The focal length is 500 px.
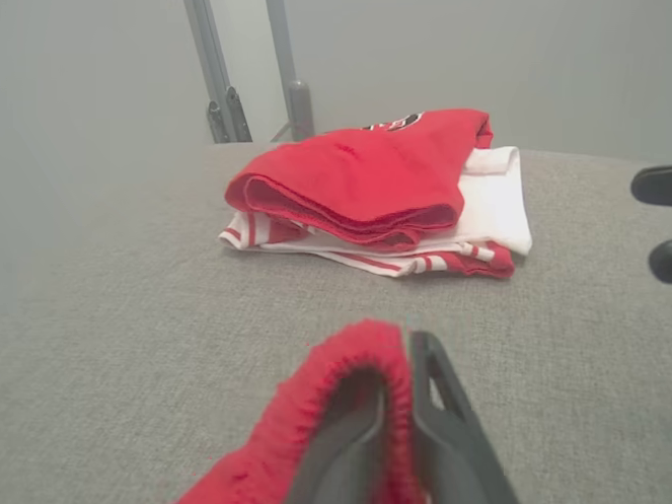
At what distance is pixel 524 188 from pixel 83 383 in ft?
0.936

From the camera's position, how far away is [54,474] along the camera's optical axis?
7.15 inches

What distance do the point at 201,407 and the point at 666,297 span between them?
0.232 m

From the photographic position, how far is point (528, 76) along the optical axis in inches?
29.90

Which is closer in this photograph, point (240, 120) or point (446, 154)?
point (446, 154)

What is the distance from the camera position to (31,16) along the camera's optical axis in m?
0.644

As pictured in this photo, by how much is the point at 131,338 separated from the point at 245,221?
8.6 centimetres

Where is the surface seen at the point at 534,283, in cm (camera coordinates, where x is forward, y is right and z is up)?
(25.4, 10.5, -1.6)

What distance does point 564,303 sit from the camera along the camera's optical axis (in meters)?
0.239

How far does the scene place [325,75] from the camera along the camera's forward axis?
34.36 inches

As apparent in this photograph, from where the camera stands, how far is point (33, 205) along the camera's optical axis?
26.06 inches

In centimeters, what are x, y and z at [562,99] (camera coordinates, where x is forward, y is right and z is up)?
(75.2, 34.5, 23.4)

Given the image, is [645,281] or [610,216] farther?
[610,216]

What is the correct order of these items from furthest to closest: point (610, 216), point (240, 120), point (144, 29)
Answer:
point (240, 120) > point (144, 29) > point (610, 216)

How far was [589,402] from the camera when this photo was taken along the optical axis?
186 mm

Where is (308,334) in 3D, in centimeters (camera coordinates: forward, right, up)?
(23.1, -1.2, -3.8)

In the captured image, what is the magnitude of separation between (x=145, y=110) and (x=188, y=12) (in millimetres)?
199

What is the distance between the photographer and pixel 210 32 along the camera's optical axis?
36.26 inches

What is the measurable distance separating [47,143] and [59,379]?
53.8 cm

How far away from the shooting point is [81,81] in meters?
0.715

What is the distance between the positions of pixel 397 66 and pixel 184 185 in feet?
1.822

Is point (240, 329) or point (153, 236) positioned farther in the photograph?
point (153, 236)

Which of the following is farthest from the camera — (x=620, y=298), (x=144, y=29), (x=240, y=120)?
(x=240, y=120)
